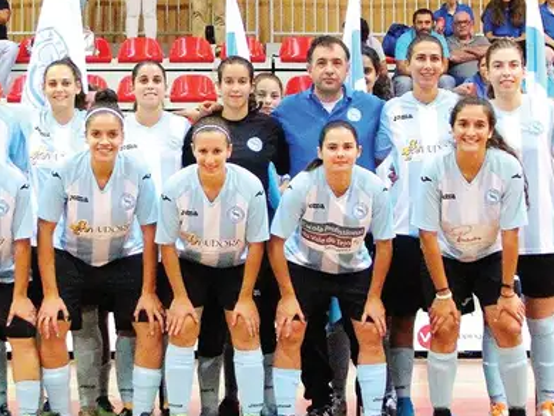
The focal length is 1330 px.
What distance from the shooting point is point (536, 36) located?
7.39m

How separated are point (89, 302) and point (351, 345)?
1434 mm

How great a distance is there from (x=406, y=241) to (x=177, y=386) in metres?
1.31

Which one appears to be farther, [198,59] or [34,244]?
[198,59]

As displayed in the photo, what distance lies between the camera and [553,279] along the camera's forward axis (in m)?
6.41

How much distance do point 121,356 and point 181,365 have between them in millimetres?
543

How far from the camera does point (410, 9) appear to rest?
56.2 feet

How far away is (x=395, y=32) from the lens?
15.0 metres

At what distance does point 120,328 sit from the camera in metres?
6.53

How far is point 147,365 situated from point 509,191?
186 cm

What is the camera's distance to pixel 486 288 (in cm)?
628

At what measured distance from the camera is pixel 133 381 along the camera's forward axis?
253 inches

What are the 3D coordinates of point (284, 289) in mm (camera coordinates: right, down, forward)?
(33, 379, 6130)

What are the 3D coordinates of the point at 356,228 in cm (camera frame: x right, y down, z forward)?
(37, 10, 614)

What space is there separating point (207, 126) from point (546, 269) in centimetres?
178

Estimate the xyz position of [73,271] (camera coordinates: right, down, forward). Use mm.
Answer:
(-967, 301, 6292)

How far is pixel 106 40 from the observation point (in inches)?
650

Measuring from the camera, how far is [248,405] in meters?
6.19

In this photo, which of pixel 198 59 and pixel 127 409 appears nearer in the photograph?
pixel 127 409

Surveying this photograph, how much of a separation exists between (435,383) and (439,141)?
1.21m
